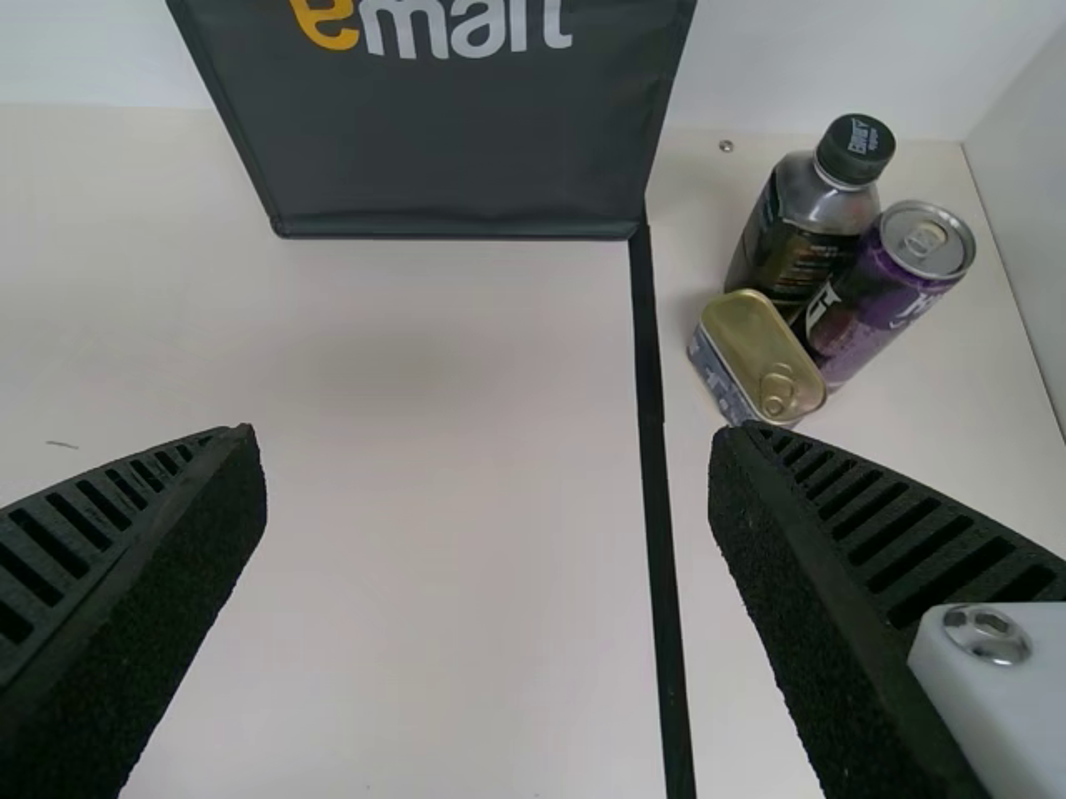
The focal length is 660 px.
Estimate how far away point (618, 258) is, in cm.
53.0
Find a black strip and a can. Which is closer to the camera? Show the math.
Black strip: at (642, 273), depth ≈ 52.5 cm
Can: at (920, 248), depth ≈ 36.0 cm
Depths: 36.0 < 52.5
Answer: can
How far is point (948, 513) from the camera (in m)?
0.081
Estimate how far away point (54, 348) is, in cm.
47.2
